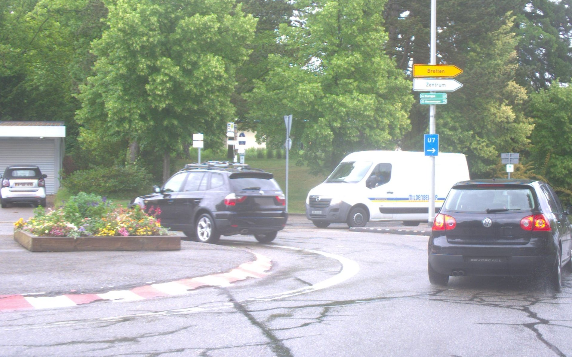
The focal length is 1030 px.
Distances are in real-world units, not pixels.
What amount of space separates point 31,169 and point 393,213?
48.1 ft

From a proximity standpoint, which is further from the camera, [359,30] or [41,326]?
[359,30]

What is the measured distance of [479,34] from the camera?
154 ft

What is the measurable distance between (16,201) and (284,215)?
19.6m

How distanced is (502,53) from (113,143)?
1816cm

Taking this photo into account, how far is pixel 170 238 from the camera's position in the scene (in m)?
17.6

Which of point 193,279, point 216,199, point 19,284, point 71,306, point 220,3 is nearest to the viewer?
point 71,306

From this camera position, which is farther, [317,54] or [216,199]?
[317,54]

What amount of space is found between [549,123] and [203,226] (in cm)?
3198

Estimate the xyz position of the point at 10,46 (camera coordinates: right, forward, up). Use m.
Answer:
(-15.79, 59.10, 7.54)

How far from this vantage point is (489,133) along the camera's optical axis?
46665 mm

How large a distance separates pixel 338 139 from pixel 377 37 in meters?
4.94

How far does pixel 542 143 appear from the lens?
178ft

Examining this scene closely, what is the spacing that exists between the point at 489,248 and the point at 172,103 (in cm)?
2385

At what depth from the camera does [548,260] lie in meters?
12.7

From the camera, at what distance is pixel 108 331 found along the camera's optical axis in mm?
9826

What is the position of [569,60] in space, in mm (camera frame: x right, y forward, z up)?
(15932, 57909, 6609)

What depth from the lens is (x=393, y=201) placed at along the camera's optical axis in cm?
3107

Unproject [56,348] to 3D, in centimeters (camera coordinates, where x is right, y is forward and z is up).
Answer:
(-202, 905, -148)

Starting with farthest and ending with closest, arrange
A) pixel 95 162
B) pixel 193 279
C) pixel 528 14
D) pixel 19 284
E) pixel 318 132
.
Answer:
pixel 528 14 > pixel 95 162 > pixel 318 132 > pixel 193 279 > pixel 19 284

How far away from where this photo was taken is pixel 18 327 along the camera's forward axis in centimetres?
1015

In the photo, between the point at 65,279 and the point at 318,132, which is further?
the point at 318,132

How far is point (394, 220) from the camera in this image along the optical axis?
31.3 metres
